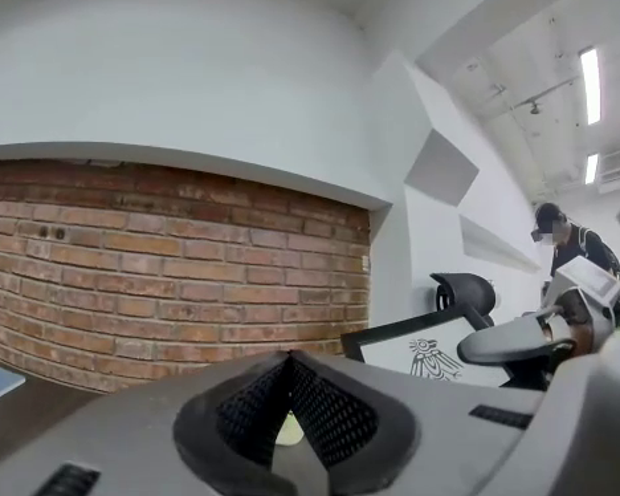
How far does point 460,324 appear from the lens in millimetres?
181

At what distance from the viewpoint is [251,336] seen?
54.9 cm

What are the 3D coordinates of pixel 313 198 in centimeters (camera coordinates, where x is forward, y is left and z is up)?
(72.4, -1.4, 18.3)

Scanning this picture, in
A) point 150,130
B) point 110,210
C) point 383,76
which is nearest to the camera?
point 150,130

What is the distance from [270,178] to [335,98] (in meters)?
0.46

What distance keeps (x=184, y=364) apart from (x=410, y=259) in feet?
2.50

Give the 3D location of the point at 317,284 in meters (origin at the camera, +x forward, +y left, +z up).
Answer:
(0.678, -0.026, -0.125)

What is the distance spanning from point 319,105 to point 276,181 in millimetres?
353

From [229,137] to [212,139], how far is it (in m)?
0.05

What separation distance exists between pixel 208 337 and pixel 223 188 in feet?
1.48

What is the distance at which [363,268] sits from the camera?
782mm

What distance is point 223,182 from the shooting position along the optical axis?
0.58 m

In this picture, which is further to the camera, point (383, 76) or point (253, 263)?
point (383, 76)

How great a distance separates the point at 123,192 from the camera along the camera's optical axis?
0.43 metres

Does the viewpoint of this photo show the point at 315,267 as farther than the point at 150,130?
Yes

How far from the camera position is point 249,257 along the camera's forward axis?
23.10 inches

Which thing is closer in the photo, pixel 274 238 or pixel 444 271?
pixel 274 238

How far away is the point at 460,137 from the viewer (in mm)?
687

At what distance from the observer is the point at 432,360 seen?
16.0 cm

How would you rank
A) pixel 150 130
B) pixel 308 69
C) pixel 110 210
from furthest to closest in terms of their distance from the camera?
1. pixel 308 69
2. pixel 110 210
3. pixel 150 130

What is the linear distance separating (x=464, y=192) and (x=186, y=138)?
1.10 meters

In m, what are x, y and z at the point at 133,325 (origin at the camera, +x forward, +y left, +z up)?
(0.401, 0.474, -0.213)

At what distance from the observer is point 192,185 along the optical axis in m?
0.54
